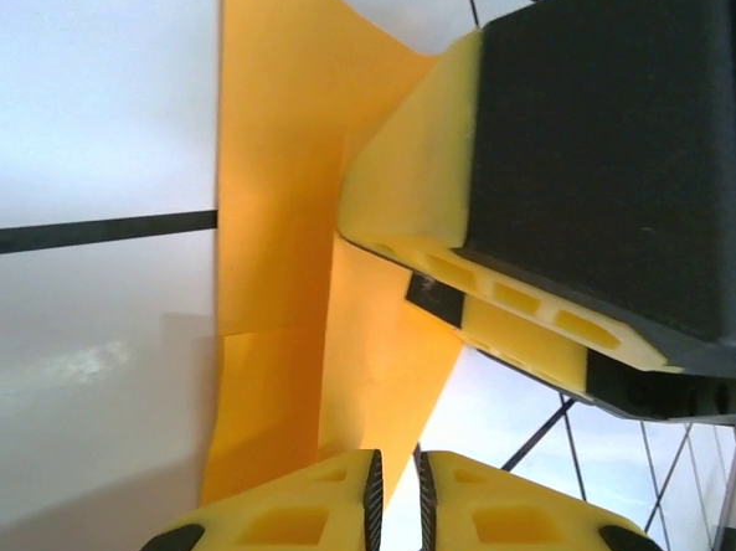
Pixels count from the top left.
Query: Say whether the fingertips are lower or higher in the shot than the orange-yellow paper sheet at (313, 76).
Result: lower
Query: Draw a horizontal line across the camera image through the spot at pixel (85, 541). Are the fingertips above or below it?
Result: above
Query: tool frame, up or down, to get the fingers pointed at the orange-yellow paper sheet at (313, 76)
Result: up
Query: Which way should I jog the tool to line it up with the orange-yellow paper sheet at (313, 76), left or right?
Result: left
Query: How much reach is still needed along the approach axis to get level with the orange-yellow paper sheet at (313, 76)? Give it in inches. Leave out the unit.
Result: 2.9
